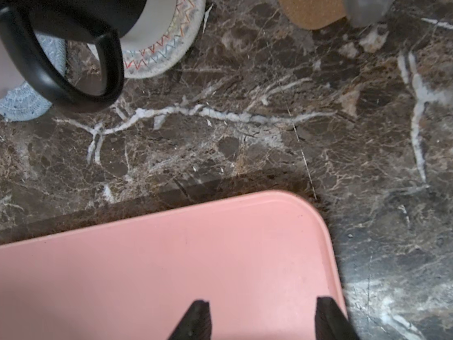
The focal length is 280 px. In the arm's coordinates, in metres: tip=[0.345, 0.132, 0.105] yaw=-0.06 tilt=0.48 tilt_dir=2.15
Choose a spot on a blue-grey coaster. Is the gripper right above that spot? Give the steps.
Blue-grey coaster: at (23, 105)
Going straight down, the gripper lands at: (301, 226)
Offset right in the image: about -0.237 m
Offset up in the image: about 0.079 m
Image right, in the arm's axes = (cos(yaw), sin(yaw)) = (cos(-0.06), sin(-0.06)) = (0.998, -0.060)
Image up, in the arm's axes = (-sin(yaw), cos(yaw)) = (0.060, 0.998)
Move = offset right * image right + offset up * image up = -0.237 * (0.998, -0.060) + 0.079 * (0.060, 0.998) = (-0.232, 0.093) m
Goal = tip + move = (0.345, 0.132) + (-0.232, 0.093) = (0.113, 0.225) m
Distance to move = sqrt((-0.232)^2 + 0.093^2) = 0.250 m
Lined up (within 0.02 m)? 0.250 >= 0.02, so no
